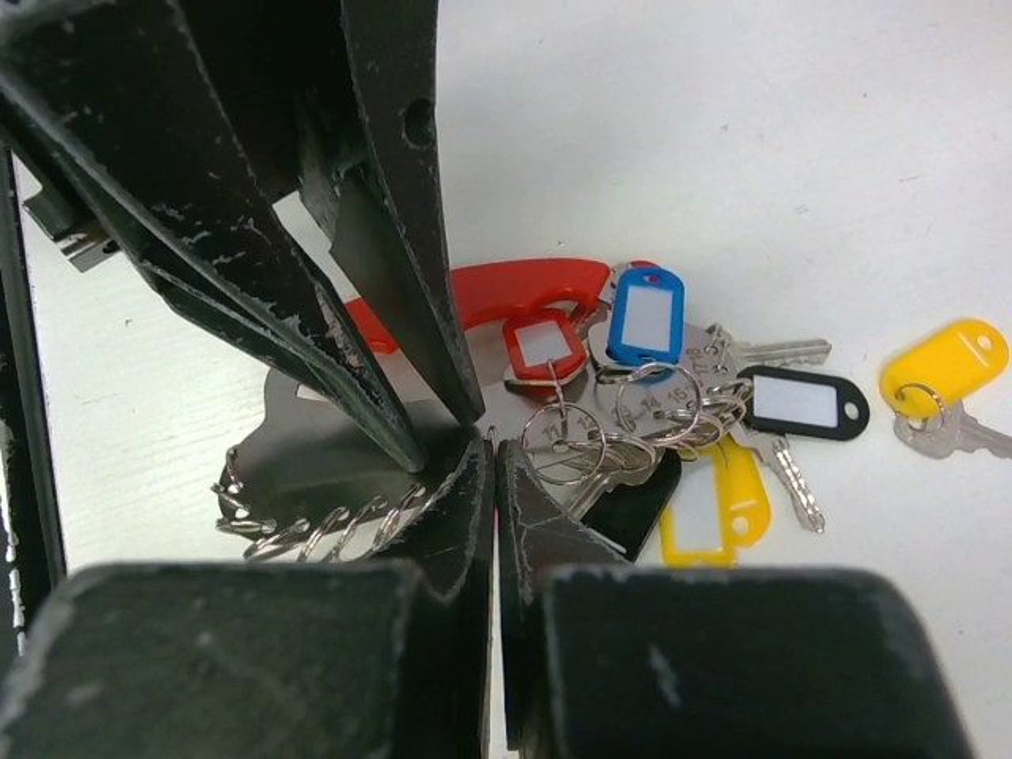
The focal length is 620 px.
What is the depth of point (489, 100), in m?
0.240
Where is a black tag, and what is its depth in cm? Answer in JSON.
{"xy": [824, 407], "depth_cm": 20.6}
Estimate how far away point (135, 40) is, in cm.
7.3
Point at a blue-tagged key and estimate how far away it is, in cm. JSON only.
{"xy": [649, 315], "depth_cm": 18.9}
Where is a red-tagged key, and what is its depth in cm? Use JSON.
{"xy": [539, 339], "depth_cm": 18.5}
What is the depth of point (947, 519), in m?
0.198
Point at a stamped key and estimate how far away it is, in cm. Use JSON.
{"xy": [954, 430], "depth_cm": 20.4}
